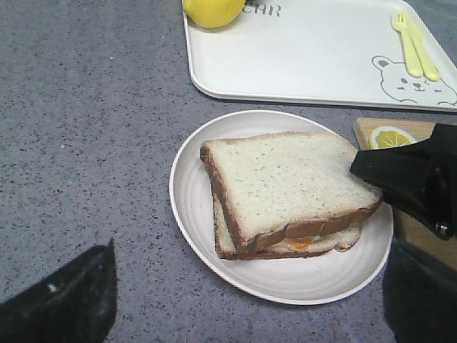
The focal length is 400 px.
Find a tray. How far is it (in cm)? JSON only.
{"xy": [311, 52], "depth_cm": 52.6}
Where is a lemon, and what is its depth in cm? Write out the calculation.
Location: (209, 14)
Opposite edges: (186, 14), (239, 14)
Size in the image = 239 − 186 = 53 px
Physical size ≈ 6.6 cm
Depth = focal length × physical size / size in the image = 400 × 6.6 / 53 = 49.8 cm
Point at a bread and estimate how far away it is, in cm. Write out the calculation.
Location: (283, 185)
Opposite edges: (218, 200), (349, 167)
Size in the image = √((349 − 218)² + (200 − 167)²) = 135 px
Physical size ≈ 11.6 cm
Depth = focal length × physical size / size in the image = 400 × 11.6 / 135 = 34.4 cm
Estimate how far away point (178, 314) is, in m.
0.286
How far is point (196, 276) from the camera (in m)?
0.306
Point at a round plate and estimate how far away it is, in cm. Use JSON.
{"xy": [326, 278], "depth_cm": 32.4}
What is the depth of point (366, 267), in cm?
32.9
